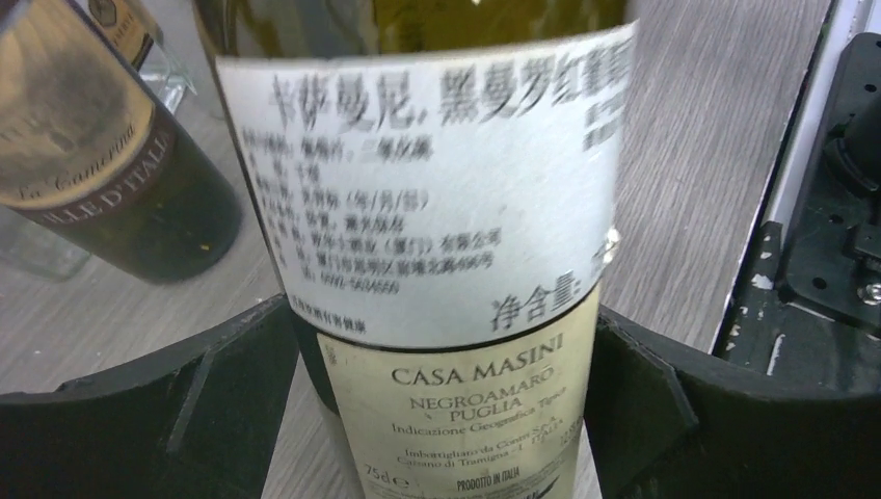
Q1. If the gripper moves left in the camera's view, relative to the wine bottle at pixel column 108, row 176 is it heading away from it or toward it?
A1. toward it

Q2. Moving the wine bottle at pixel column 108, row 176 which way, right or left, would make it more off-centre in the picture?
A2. left

